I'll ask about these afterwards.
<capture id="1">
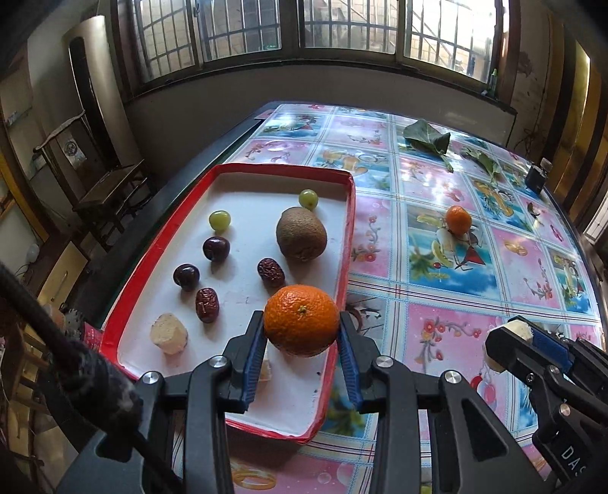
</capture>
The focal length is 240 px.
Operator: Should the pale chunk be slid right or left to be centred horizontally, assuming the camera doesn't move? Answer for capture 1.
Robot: right
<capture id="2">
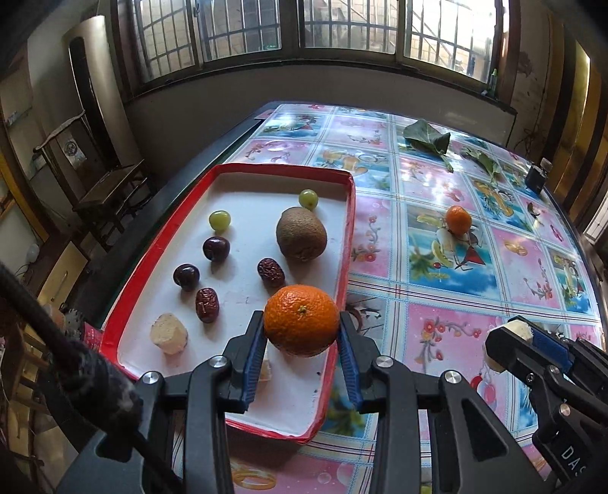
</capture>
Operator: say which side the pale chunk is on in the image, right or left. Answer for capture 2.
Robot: left
